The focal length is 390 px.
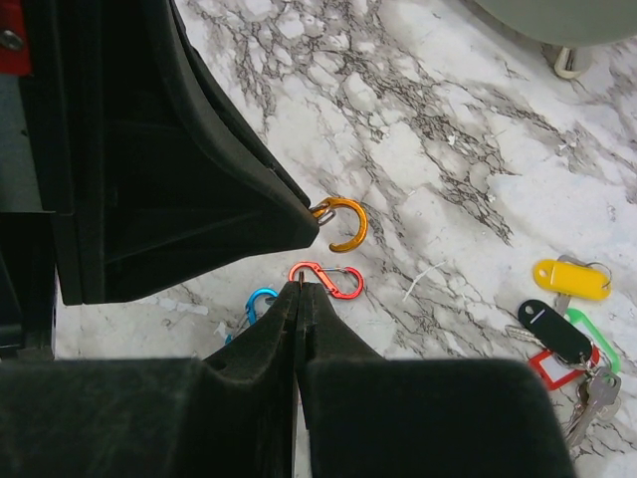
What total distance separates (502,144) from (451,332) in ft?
0.501

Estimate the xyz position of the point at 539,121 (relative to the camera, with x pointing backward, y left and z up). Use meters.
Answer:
(-0.310, -0.175, 0.095)

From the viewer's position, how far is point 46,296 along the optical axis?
0.319ft

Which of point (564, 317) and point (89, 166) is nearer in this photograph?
point (89, 166)

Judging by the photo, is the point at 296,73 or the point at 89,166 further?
the point at 296,73

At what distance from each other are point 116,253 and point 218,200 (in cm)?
3.1

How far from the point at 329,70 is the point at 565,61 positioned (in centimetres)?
18.9

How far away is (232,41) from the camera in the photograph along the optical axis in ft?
1.116

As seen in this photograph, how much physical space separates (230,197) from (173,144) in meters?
0.027

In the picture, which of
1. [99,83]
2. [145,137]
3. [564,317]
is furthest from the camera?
[564,317]

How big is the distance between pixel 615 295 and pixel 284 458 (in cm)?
28.6

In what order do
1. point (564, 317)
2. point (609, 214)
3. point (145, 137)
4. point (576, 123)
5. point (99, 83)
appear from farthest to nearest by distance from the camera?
1. point (576, 123)
2. point (609, 214)
3. point (564, 317)
4. point (145, 137)
5. point (99, 83)

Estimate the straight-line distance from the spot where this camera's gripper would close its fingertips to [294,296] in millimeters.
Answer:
25

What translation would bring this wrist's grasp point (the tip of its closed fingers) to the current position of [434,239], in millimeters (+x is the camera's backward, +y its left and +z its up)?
(-132, -89, 19)

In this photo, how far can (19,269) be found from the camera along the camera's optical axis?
95 mm

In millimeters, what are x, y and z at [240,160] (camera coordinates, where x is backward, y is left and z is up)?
(-101, 21, 21)

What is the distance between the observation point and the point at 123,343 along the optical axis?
0.262 meters

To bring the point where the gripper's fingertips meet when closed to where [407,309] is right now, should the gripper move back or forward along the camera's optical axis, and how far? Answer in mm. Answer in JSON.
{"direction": "forward", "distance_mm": 117}

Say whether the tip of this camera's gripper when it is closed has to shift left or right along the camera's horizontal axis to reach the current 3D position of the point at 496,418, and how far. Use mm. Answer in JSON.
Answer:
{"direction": "right", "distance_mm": 21}

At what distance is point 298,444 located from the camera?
0.062 m

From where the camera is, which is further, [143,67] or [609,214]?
[609,214]

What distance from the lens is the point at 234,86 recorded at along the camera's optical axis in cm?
32.5

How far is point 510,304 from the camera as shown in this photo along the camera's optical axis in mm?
266

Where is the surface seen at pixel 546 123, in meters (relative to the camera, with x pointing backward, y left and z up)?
(-0.310, -0.181, 0.093)

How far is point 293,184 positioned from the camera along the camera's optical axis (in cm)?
14.5

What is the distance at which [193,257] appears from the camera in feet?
0.434
